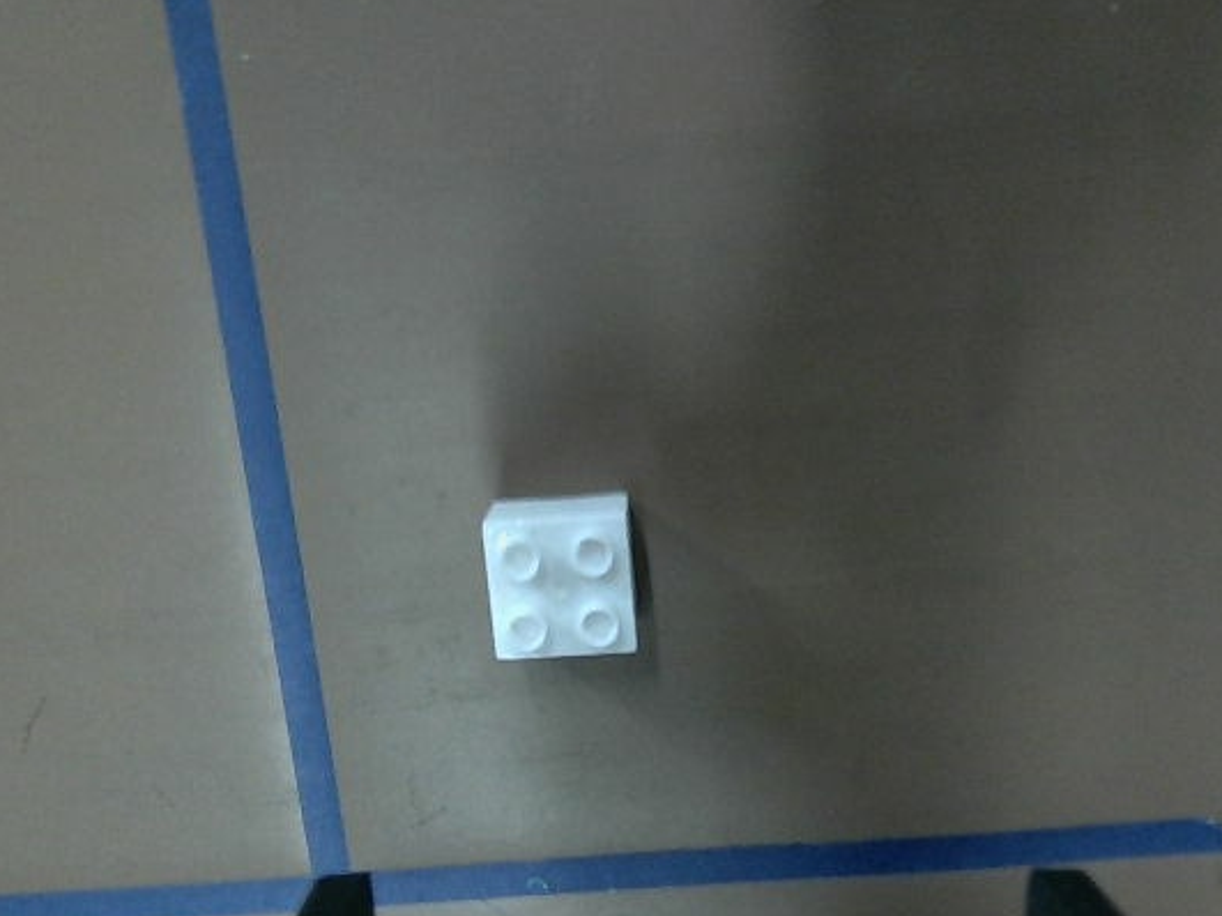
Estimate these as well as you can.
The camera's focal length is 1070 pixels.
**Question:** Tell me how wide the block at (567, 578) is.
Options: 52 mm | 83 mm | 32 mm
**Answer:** 32 mm

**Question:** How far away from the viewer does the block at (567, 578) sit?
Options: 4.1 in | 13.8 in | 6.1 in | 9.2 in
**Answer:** 9.2 in

